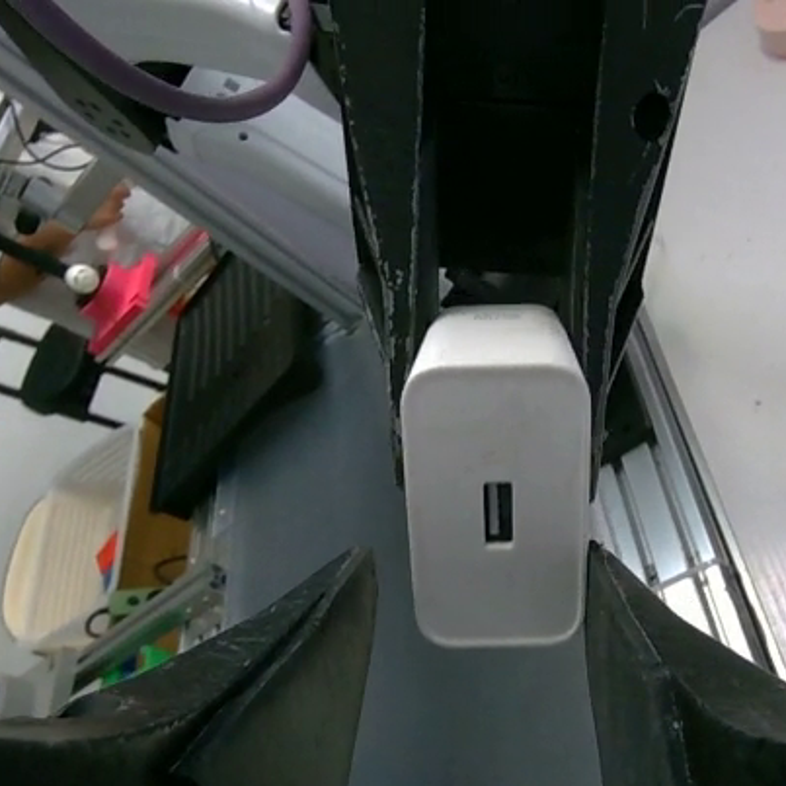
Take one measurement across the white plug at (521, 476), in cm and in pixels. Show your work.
True size ≈ 3.1 cm
Opposite edges: (404, 476), (588, 476)
Apparent size = 588 - 404 = 184 px
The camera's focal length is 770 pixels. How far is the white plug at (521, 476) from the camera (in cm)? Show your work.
Depth = focal length · true size / apparent size = 770 · 3.1 / 184 = 13.0 cm
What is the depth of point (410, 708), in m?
0.57
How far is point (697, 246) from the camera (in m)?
0.58
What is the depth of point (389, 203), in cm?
15.6
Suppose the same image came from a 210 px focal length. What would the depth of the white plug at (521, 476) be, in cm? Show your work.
Depth = focal length · true size / apparent size = 210 · 3.1 / 184 = 3.5 cm
